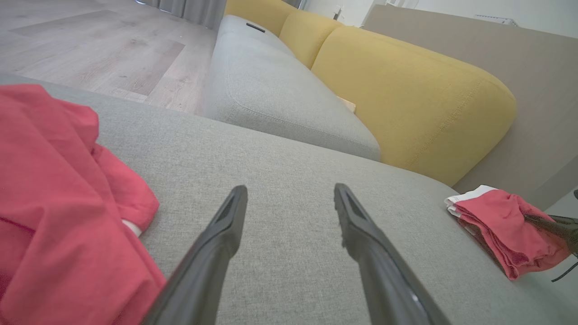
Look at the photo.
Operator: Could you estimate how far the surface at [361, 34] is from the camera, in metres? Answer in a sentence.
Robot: From the lens, the surface at [361, 34] is about 1.141 m away.
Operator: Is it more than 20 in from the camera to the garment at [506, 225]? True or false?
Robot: False.
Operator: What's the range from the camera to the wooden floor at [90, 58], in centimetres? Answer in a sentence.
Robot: Along the camera's viewing axis, the wooden floor at [90, 58] is 106.6 cm out.
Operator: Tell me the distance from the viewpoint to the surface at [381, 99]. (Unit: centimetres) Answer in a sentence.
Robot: In this image, the depth of the surface at [381, 99] is roughly 86.7 cm.
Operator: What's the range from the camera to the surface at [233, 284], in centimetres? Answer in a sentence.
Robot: The range from the camera to the surface at [233, 284] is 15.3 cm.
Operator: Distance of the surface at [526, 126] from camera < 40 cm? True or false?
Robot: False.
